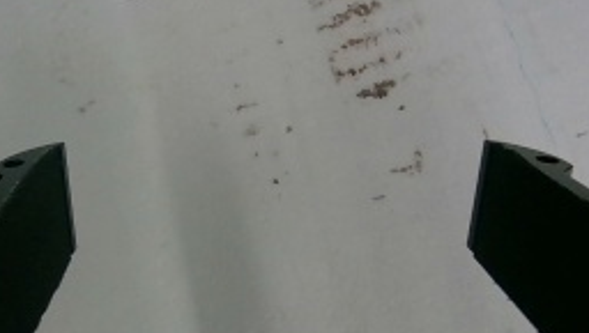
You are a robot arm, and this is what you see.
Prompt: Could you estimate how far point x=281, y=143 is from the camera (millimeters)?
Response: 202 millimeters from the camera.

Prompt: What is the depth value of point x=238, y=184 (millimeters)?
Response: 198 millimeters or so.

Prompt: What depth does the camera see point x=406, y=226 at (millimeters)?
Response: Approximately 207 millimeters.

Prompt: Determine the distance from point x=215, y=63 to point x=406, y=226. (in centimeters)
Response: Somewhere around 10.0 centimeters.

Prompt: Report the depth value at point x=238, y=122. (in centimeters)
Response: Roughly 20.0 centimeters from the viewpoint.

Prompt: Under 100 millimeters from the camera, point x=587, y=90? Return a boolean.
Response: False

